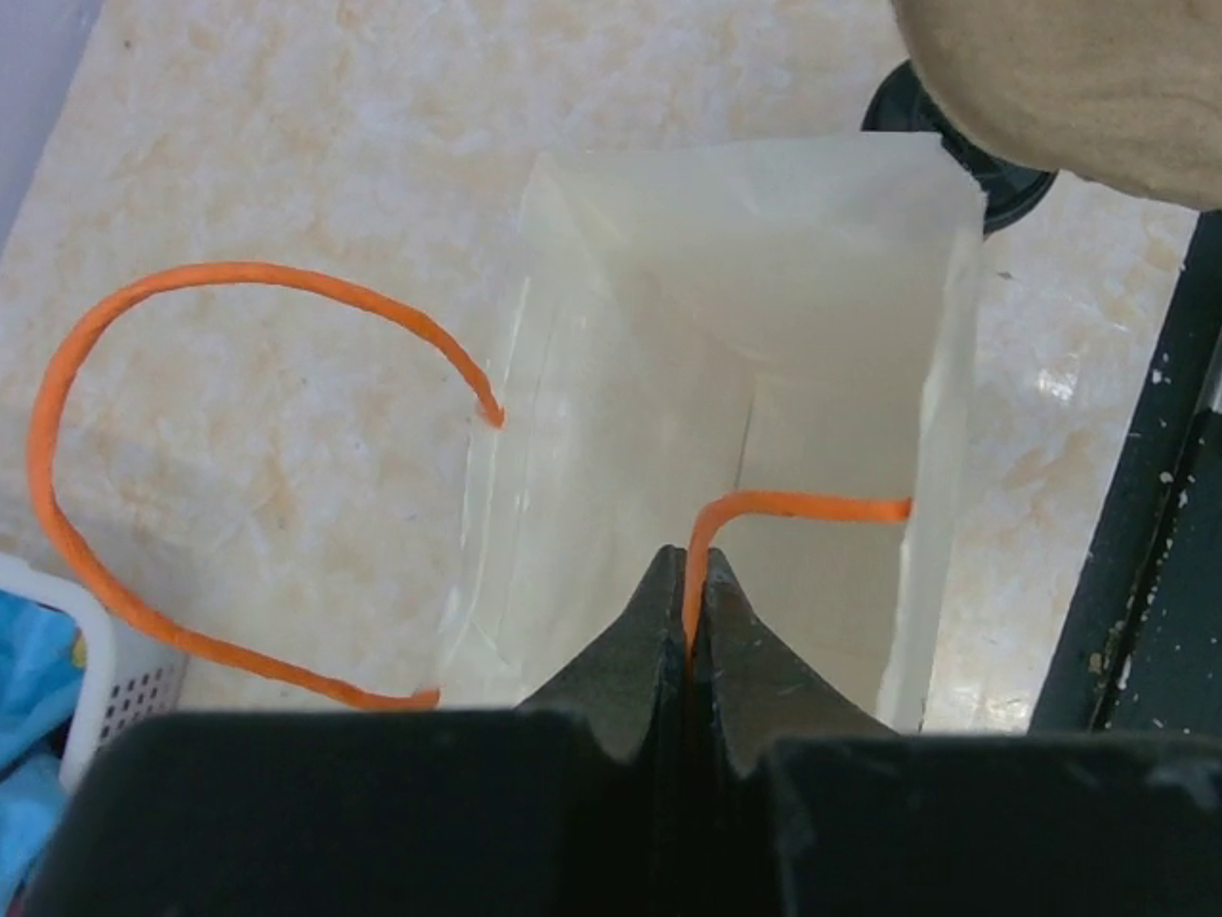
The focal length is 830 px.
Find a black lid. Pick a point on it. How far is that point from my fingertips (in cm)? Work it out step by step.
Where the fingertips would meet: pixel (691, 566), depth ≈ 14.9 cm
Black lid: pixel (905, 113), depth ≈ 36.5 cm
Forward = object depth − fingertip depth = 36.5 − 14.9 = 21.6 cm
Right of the fingertips ≈ 9.5 cm
Down from the fingertips ≈ -17.3 cm
Total distance = √(forward² + right² + down²) = √(21.6² + 9.5² + (-17.3)²) = 29.3 cm
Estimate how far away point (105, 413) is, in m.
0.522
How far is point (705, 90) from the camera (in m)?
0.486
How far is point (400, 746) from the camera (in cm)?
3.3
